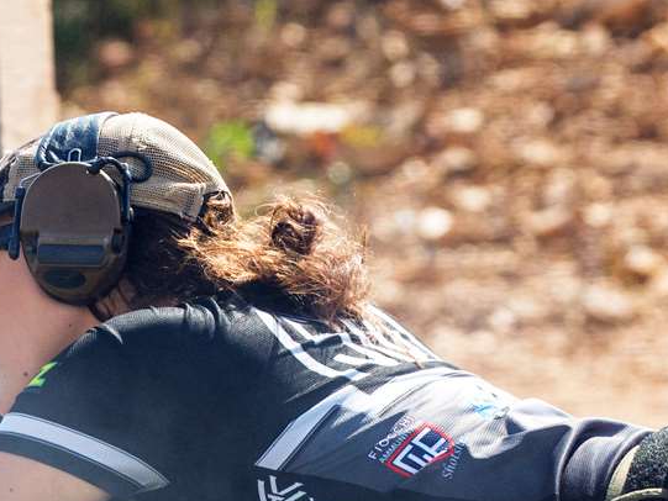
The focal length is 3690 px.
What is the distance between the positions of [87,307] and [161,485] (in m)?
0.49

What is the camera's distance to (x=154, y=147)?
21.2 feet

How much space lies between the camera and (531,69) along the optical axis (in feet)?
75.2

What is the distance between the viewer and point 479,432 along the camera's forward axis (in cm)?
609

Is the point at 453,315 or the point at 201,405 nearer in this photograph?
the point at 201,405

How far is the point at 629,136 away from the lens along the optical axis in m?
21.9

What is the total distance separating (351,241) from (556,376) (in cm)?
1180

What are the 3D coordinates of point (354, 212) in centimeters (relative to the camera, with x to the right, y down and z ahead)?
(12, -22, 2126)

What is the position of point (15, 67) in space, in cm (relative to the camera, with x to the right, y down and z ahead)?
(-98, -57, 1138)

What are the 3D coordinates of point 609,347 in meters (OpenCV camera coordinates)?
(1.42, 0.50, 19.13)

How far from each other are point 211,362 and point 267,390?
123 millimetres

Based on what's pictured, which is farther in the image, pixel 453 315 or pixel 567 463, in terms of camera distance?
pixel 453 315

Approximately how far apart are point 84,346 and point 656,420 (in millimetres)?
10773

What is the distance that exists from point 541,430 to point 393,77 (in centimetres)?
1706

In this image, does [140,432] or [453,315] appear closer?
[140,432]

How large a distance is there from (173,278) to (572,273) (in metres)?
14.1

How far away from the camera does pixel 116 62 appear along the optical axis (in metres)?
23.8

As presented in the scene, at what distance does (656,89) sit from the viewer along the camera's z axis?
73.2 feet

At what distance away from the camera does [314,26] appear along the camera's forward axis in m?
24.1

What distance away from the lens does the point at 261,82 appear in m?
23.4

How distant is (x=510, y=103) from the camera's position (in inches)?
887
